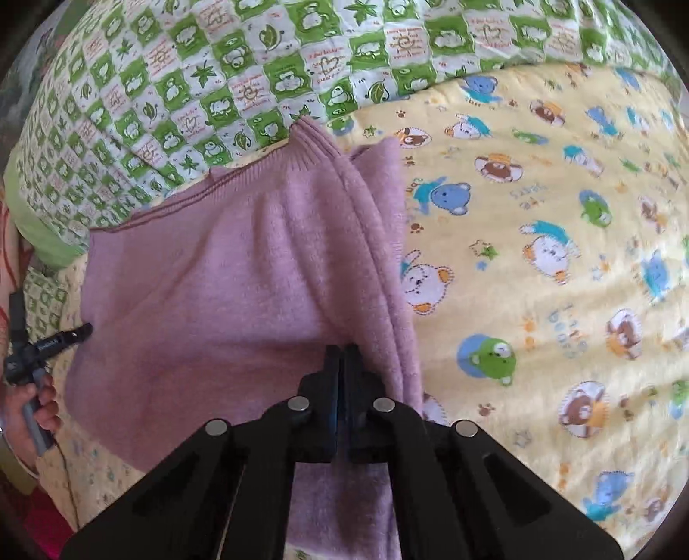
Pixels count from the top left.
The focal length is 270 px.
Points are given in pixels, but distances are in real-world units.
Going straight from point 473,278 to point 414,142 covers 5 inches.
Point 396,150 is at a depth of 6 inches.
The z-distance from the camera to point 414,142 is 7 inches.
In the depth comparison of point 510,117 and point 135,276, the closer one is point 510,117.
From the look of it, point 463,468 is 2 inches from the camera.
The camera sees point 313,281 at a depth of 5 inches.
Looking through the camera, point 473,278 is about 5 inches away.
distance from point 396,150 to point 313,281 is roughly 4 inches
